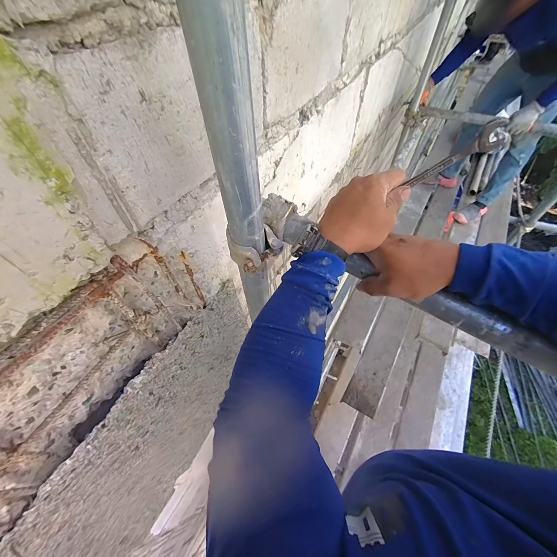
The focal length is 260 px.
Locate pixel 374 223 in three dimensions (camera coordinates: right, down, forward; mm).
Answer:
(113, -65, 301)

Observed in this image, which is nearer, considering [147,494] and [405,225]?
[147,494]

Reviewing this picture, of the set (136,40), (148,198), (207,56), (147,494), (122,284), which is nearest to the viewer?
(207,56)

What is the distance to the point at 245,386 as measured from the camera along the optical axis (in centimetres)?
28.8

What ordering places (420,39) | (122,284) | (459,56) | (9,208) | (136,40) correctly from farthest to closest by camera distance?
(420,39) → (459,56) → (122,284) → (136,40) → (9,208)

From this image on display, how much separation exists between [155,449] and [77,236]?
66.5 centimetres

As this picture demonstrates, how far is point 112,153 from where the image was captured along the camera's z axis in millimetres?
310

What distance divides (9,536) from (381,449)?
137.7 cm

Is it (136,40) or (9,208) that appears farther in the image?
(136,40)

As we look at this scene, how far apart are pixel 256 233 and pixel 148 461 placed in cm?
74.1

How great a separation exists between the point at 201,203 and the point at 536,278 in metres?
0.47

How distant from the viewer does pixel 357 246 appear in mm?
308

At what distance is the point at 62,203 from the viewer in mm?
278

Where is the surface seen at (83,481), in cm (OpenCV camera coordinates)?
(-38.1, 39.8, 50.0)

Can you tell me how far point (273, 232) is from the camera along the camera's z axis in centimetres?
39.4

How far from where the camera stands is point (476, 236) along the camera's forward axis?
1.67 meters

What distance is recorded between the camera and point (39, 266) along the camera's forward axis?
279mm

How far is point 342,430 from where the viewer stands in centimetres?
133.4

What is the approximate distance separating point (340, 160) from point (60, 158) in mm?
1095

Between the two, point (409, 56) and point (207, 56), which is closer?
point (207, 56)

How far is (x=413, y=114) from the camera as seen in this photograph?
5.026ft

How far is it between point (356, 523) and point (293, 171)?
75.4 centimetres

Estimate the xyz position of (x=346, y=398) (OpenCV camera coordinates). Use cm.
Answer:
(30.0, 53.1, 112.9)
